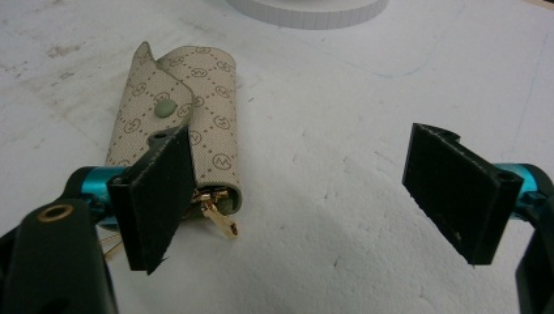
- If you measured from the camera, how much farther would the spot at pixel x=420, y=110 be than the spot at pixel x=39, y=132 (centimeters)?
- 2.9 centimetres.
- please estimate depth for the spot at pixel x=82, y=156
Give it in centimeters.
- 14.7 centimetres.
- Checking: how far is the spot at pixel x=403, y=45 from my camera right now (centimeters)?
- 22.8 centimetres.
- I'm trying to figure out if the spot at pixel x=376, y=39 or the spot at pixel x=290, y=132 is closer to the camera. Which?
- The spot at pixel x=290, y=132.
